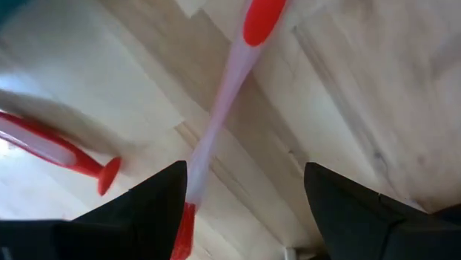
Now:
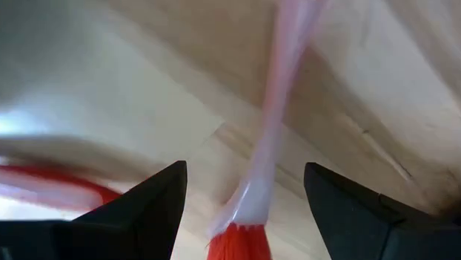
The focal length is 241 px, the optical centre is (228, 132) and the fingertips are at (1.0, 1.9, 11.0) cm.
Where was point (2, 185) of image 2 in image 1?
out of view
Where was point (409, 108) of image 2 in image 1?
[323, 140]
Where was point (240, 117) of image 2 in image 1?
[196, 118]
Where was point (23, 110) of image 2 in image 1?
[32, 76]
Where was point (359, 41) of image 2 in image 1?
[288, 82]
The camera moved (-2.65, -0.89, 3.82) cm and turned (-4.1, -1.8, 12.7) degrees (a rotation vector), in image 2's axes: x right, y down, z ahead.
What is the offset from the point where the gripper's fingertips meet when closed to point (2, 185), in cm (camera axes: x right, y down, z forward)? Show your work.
In image 1: out of view, so can't triangulate
Estimated depth ≈ 13.4 cm
Right of the camera = (x - centre x) × depth / focal length = (2 - 228) × 13.4 / 241 = -12.6 cm
Down from the camera = (y - centre y) × depth / focal length = (185 - 132) × 13.4 / 241 = 2.9 cm
Offset = (right, down, depth) - fingertips = (-12.6, 2.9, 13.4) - (1.0, 1.9, 11.0) = (-13.6, 1.0, 2.4) cm
Between the fingers? no
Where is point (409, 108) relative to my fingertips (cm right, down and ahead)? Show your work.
In image 1: (323, 140)
Lens distortion: small
Corrected for the turn = (323, 140) rotated by (4.1, 1.8, -12.7) degrees = (330, 101)
Parallax in x = 330 - 409 = -79 px
Pixels from centre = 330 - 228 = 102 px
Depth = (focal length × move right - pixels from centre × move ahead) / parallax = (241 × (-2.65) - 102 × 3.82) / (-79) = (-638.65 - 389.64) / (-79) = -1028.29 / (-79) = 13.0 cm
Right of the camera ≈ 9.9 cm
Down from the camera ≈ -1.4 cm
Offset = (right, down, depth) - fingertips = (9.9, -1.4, 13.0) - (1.0, 1.9, 11.0) = (8.9, -3.3, 2.0) cm
Between the fingers? no
